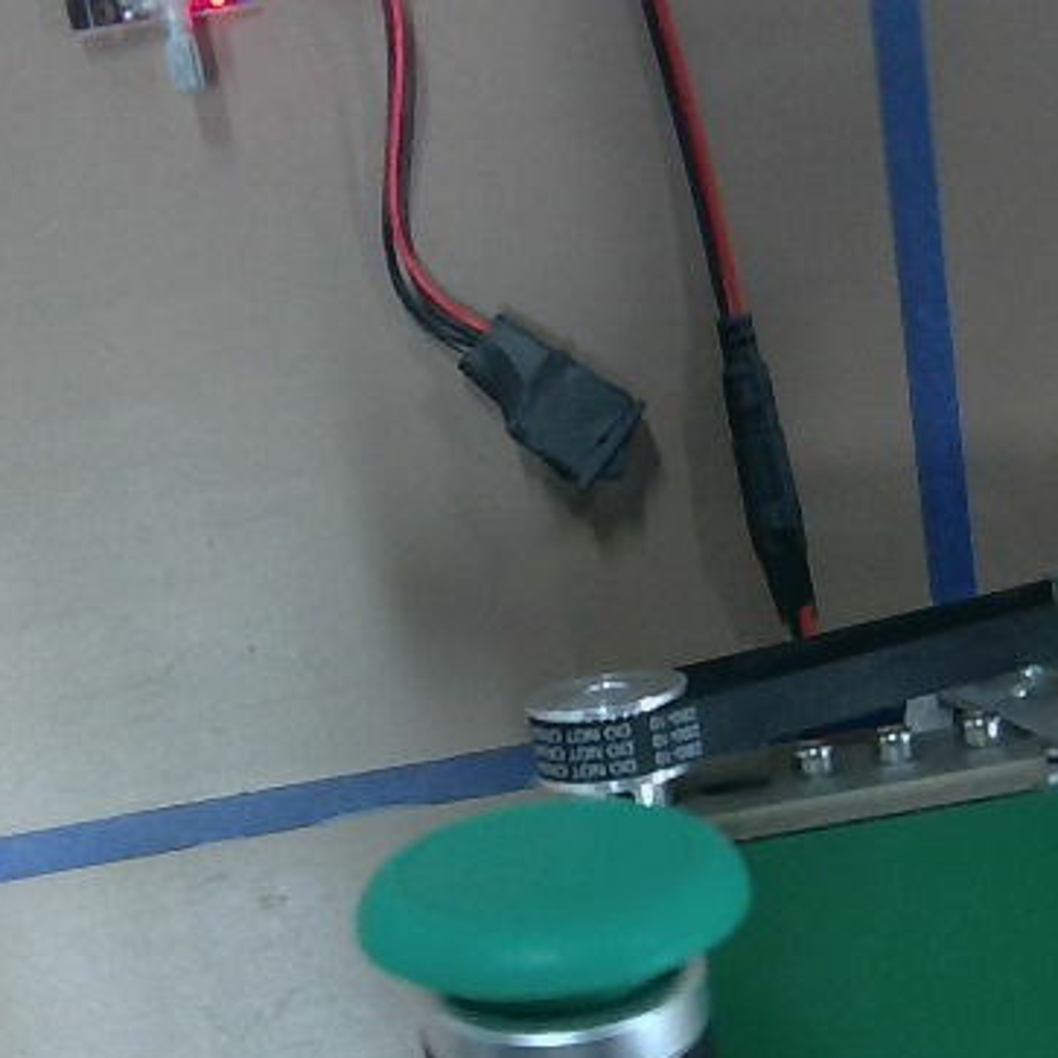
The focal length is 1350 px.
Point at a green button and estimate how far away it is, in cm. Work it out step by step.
Pixel: (549, 902)
Edge pixels: (358, 916), (748, 886)
Apparent size = sqrt((748 - 358)^2 + (916 - 886)^2) = 391 px
True size: about 4.0 cm
Depth = focal length * true size / apparent size = 1350 * 4.0 / 391 = 13.8 cm
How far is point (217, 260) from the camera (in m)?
0.269
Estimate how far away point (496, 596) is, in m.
0.285
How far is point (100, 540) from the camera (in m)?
0.280
